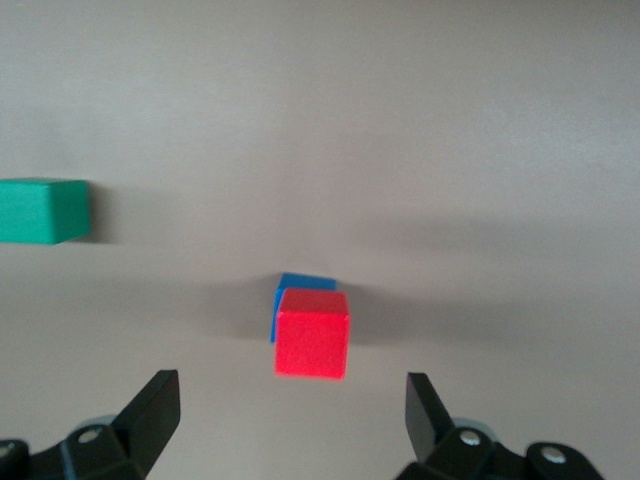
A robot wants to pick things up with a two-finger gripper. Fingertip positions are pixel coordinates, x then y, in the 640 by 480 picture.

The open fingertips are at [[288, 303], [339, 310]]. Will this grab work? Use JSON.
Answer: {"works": false, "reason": "too_narrow"}

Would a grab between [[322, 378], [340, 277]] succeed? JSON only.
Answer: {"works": true}

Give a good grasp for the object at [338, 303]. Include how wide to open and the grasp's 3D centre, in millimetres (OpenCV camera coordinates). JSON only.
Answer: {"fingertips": [[266, 325], [359, 330]], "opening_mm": 72, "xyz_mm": [-7, 67, 300]}

